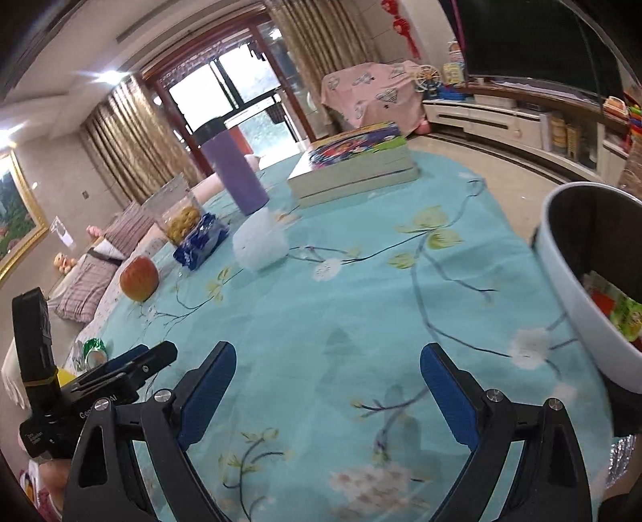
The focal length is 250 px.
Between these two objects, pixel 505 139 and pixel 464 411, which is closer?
pixel 464 411

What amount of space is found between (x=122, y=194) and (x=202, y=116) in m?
1.789

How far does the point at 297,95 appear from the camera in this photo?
2218mm

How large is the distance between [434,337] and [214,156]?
1.367 feet

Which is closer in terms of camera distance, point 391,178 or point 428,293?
point 428,293

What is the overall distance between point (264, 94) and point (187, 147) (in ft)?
5.294

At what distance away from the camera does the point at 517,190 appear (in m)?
0.880

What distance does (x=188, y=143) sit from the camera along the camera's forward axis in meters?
2.178

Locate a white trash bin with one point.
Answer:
[569, 280]

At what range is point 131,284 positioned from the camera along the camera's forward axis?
1.165 feet

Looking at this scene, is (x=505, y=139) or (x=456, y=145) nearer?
(x=505, y=139)

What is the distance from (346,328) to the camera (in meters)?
0.172

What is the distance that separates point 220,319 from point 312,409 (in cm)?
14.9

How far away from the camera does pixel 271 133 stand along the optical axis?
3.302m

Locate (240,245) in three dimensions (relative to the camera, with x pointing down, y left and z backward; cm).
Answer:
(-3.3, 9.3, -25.5)

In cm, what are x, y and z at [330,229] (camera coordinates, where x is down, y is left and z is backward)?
(-5.2, -0.4, -27.6)

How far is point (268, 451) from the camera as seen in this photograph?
12.3 cm

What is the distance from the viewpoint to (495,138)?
109.5 centimetres
